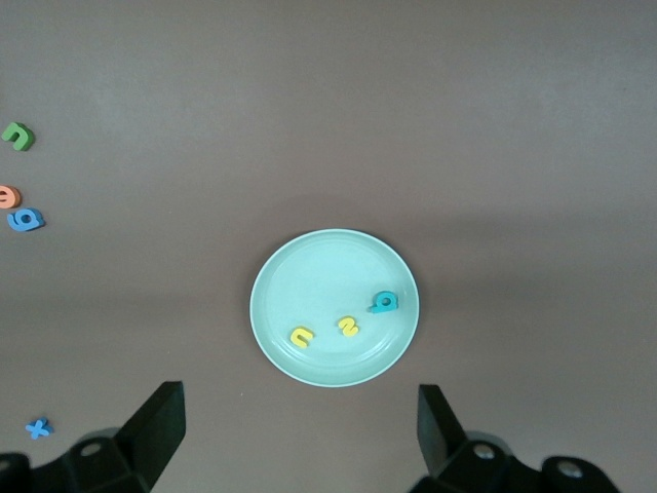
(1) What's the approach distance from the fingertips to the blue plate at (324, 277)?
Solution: Only counting the approach direction, the blue plate at (324, 277) is forward of the fingertip plane by 31.4 centimetres.
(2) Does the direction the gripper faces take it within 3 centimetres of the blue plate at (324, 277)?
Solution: Yes.
